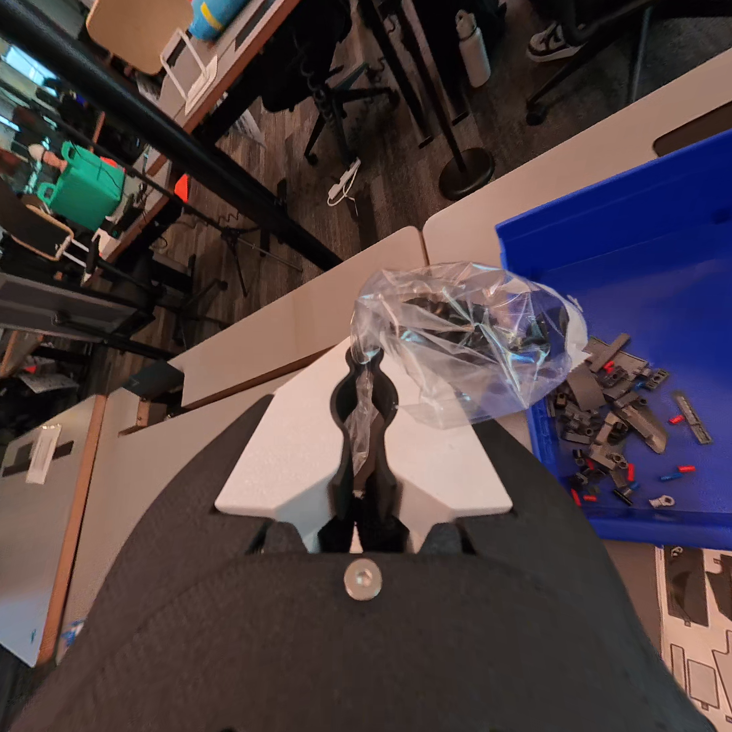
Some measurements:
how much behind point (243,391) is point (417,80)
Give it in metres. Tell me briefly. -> Point (417,80) sits 1.06 m further back.
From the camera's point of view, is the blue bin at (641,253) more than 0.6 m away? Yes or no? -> no
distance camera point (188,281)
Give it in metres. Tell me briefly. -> The depth is 2.68 m.
